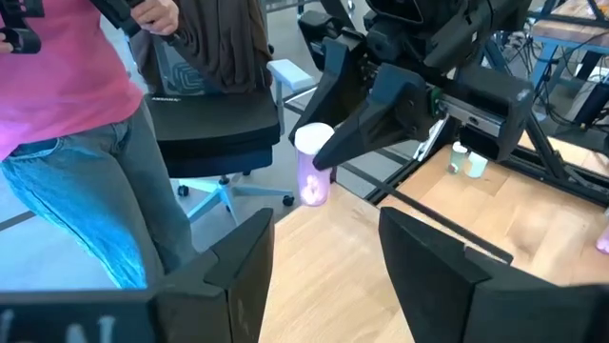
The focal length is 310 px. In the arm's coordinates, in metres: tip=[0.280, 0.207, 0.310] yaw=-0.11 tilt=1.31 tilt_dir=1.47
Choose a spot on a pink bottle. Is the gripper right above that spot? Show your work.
Pink bottle: pixel (316, 132)
Going straight down, the gripper lands: below the picture
Gap right in the picture ~ -0.002 m
Gap up in the picture ~ 0.104 m
Picture right, in the arm's axes = (cos(yaw), sin(yaw)) = (cos(-0.11), sin(-0.11)) = (0.994, -0.110)
Picture up, in the arm's axes = (-sin(yaw), cos(yaw)) = (0.110, 0.994)
Move = gap right * picture right + gap up * picture up = -0.002 * (0.994, -0.110) + 0.104 * (0.110, 0.994) = (0.009, 0.104) m
Target = tip + move = (0.280, 0.207) + (0.009, 0.104) = (0.289, 0.311) m
Length of the move = sqrt(0.009**2 + 0.104**2) = 0.104 m
Lined up (within 0.02 m)? 0.104 >= 0.02, so no
